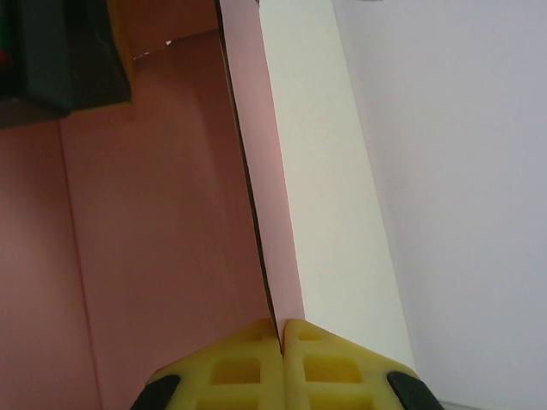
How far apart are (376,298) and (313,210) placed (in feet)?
0.617

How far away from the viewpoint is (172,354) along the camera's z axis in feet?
0.390

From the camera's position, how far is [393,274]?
494 mm

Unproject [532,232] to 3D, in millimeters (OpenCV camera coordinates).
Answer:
(318, 34, 406)

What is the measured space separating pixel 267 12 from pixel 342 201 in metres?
0.201

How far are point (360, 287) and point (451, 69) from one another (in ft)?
0.928

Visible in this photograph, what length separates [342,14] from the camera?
44.5cm

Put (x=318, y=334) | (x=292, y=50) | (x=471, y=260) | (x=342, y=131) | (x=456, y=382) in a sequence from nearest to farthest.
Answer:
(x=318, y=334) < (x=292, y=50) < (x=342, y=131) < (x=471, y=260) < (x=456, y=382)

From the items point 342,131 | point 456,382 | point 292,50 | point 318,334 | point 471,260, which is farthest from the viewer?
point 456,382

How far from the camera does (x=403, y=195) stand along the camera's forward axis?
478 mm

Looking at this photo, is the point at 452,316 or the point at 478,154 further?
the point at 452,316

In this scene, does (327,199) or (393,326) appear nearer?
(327,199)

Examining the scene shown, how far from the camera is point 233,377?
0.237 ft

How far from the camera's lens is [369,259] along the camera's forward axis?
1.395ft

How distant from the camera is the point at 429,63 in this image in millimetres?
410

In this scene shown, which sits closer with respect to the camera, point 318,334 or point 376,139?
point 318,334

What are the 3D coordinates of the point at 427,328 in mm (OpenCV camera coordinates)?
(242, 194, 524)

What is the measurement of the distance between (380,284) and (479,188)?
0.176 metres

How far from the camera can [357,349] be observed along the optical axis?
0.238 ft

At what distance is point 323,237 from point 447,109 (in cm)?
24.2

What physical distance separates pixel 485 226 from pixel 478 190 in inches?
1.92

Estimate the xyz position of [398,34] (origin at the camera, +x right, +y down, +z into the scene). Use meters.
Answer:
(0.157, -0.214, 0.418)

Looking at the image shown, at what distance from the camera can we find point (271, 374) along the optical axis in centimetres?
6.4
